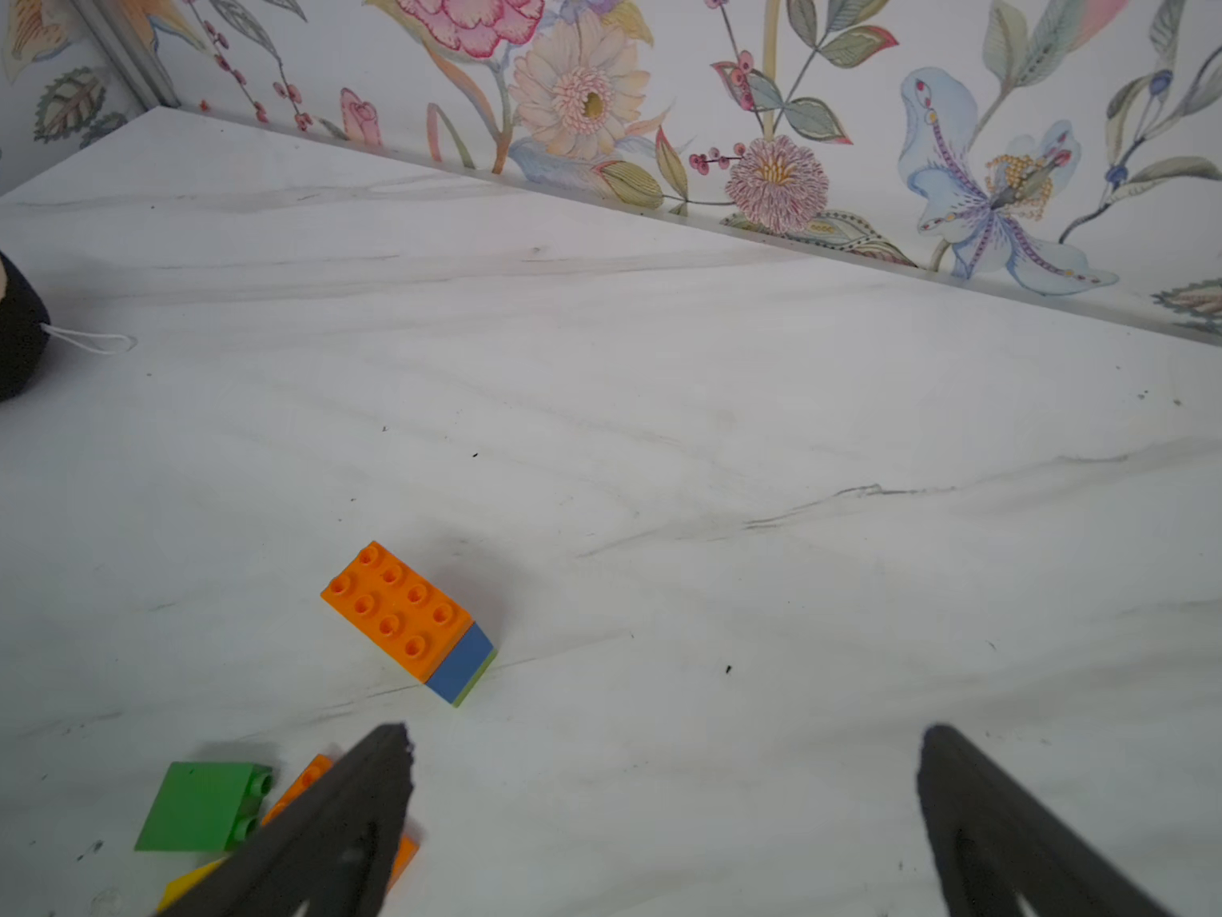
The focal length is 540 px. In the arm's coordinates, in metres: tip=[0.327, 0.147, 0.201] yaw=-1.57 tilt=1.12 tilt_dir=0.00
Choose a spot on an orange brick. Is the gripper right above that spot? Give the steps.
Orange brick: pixel (380, 594)
Spot straight below the gripper: (663, 847)
Error right in the image ≈ -0.131 m
Error up in the image ≈ 0.086 m
Image right, in the arm's axes = (cos(yaw), sin(yaw)) = (cos(-1.57), sin(-1.57)) = (0.001, -1.000)
Image up, in the arm's axes = (-sin(yaw), cos(yaw)) = (1.000, 0.001)
Move = error right · image right + error up · image up = -0.131 · (0.001, -1.000) + 0.086 · (1.000, 0.001) = (0.086, 0.131) m
New position = tip + move = (0.327, 0.147) + (0.086, 0.131) = (0.413, 0.278) m
Distance to move = √(0.086² + 0.131²) = 0.157 m
Lined up (within 0.02 m)? 0.157 ≥ 0.02, so no
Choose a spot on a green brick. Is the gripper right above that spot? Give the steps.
Green brick: pixel (204, 817)
Spot straight below the gripper: (663, 847)
Error right in the image ≈ -0.201 m
Error up in the image ≈ 0.007 m
Image right, in the arm's axes = (cos(yaw), sin(yaw)) = (cos(-1.57), sin(-1.57)) = (0.001, -1.000)
Image up, in the arm's axes = (-sin(yaw), cos(yaw)) = (1.000, 0.001)
Move = error right · image right + error up · image up = -0.201 · (0.001, -1.000) + 0.007 · (1.000, 0.001) = (0.007, 0.201) m
New position = tip + move = (0.327, 0.147) + (0.007, 0.201) = (0.334, 0.348) m
Distance to move = √(0.007² + 0.201²) = 0.201 m
Lined up (within 0.02 m)? 0.201 ≥ 0.02, so no
